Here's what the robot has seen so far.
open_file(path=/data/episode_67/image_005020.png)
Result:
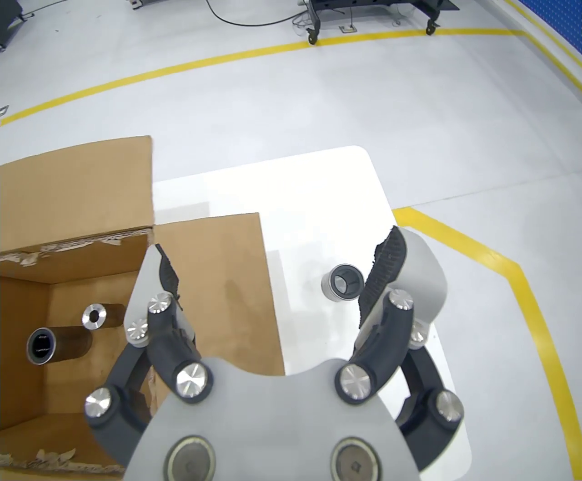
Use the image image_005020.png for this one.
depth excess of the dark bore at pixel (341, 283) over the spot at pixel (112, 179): 59 mm
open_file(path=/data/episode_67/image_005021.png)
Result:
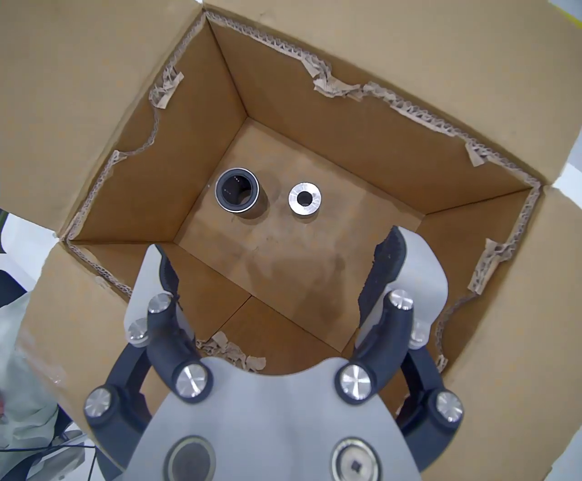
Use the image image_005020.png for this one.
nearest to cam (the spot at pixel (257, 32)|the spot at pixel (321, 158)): The spot at pixel (321, 158)
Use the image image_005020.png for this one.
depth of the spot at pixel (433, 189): 1080 mm
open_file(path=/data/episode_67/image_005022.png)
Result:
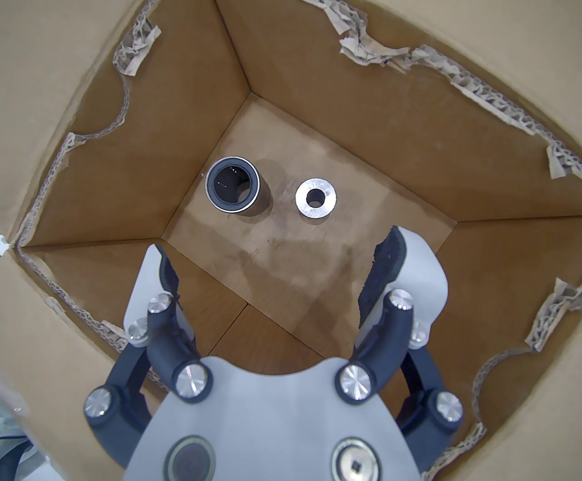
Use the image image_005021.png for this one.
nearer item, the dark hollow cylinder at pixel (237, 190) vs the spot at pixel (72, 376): The spot at pixel (72, 376)
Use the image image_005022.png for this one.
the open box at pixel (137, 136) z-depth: 164 mm
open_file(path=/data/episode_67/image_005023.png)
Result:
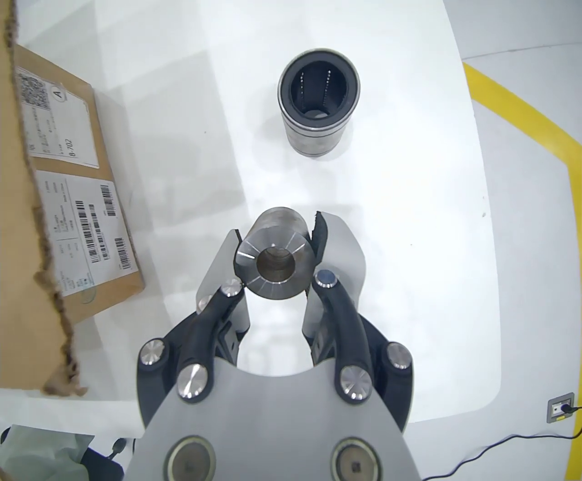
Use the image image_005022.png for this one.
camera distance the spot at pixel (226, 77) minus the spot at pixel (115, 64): 87 mm
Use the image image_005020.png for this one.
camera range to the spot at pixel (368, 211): 411 mm
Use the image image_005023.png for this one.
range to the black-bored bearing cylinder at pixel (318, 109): 193 mm
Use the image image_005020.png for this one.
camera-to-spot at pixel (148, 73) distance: 1464 mm
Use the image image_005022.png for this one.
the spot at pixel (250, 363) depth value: 178 mm
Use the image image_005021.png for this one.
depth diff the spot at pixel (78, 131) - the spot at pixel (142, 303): 69 mm
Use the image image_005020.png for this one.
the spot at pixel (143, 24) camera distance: 1699 mm
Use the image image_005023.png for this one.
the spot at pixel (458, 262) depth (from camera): 193 mm
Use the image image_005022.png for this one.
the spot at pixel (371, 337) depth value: 70 mm
